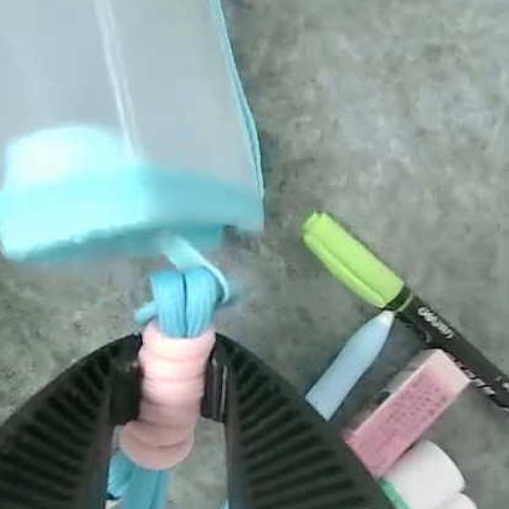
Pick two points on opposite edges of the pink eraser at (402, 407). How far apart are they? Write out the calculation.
Real size: about 2.0 cm
Endpoints: (384, 389), (425, 430)
Size in pixels = sqrt((425 - 384)^2 + (430 - 389)^2) = 58 px
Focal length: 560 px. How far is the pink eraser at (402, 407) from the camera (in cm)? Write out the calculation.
Distance from the camera = focal length * real size / size in pixels = 560 * 2.0 / 58 = 19.3 cm
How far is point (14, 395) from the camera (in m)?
0.207
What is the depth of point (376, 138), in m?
0.218
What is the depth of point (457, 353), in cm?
21.2
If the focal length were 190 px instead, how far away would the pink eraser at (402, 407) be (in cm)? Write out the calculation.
Distance from the camera = focal length * real size / size in pixels = 190 * 2.0 / 58 = 6.6 cm
